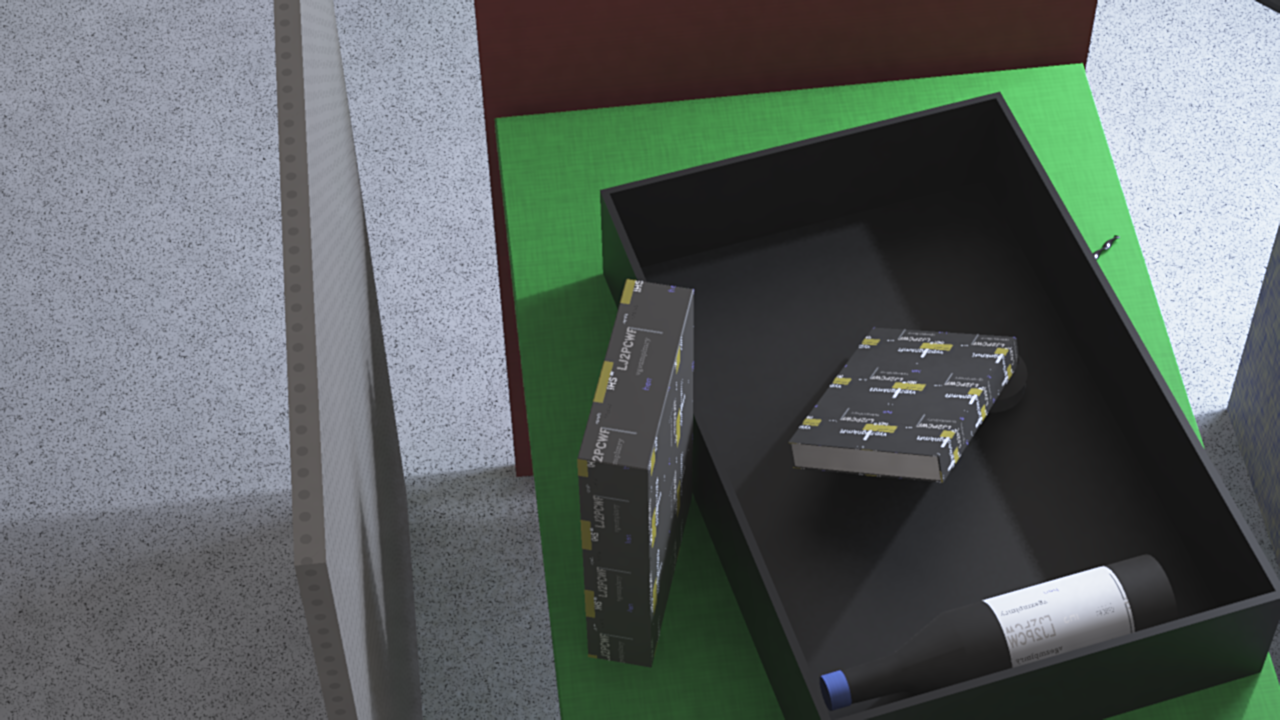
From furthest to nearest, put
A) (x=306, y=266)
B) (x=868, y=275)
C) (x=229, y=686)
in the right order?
(x=229, y=686)
(x=868, y=275)
(x=306, y=266)

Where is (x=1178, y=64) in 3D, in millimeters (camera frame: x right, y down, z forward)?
(748, -411, 3482)

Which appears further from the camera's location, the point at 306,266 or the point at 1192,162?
the point at 1192,162

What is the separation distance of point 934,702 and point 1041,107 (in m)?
0.786

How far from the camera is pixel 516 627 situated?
2.929 m

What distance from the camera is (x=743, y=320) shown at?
2.371 m

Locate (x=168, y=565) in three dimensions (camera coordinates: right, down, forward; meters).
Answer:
(-0.562, 0.245, 2.989)

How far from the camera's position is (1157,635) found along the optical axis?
2.017 meters

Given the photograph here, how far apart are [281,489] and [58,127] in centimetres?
70.8

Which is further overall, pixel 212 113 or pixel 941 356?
pixel 212 113

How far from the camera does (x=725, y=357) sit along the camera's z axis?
2.344m

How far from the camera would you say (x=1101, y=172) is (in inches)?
97.87

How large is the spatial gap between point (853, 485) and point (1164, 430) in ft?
0.914

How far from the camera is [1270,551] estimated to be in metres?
2.982

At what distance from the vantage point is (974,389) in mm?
2201

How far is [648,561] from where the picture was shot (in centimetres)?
201.1

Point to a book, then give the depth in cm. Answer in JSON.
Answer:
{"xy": [905, 404], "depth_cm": 220.0}

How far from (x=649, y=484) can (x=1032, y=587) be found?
379 millimetres
